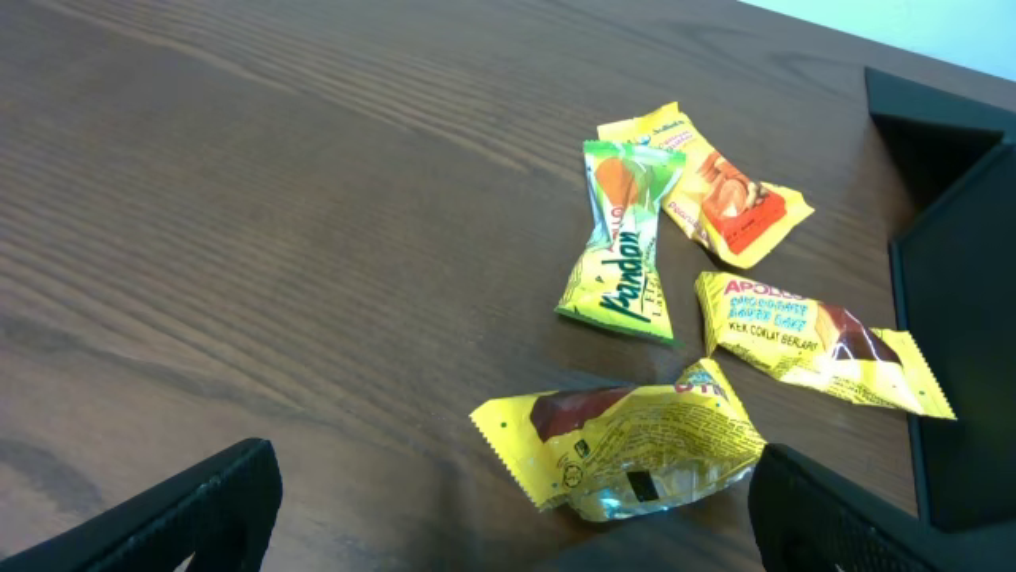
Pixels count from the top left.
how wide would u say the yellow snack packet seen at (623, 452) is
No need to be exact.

5 centimetres

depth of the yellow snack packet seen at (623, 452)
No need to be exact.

18 centimetres

